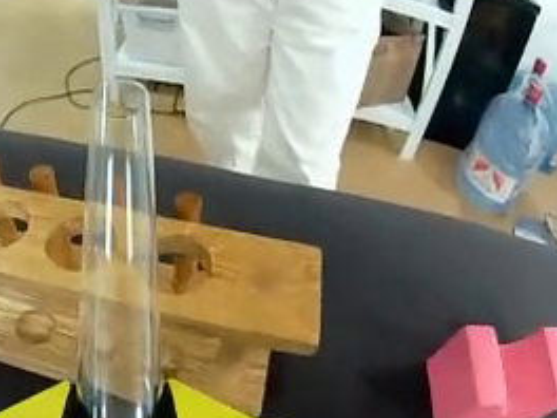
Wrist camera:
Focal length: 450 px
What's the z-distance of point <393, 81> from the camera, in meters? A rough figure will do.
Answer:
roughly 1.51 meters
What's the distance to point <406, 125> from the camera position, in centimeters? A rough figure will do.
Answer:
roughly 158 centimeters
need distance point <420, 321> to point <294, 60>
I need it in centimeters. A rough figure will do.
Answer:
roughly 55 centimeters
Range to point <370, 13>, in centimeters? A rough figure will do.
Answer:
roughly 68 centimeters
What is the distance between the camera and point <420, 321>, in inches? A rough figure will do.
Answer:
roughly 10 inches
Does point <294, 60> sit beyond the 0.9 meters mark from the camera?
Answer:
no
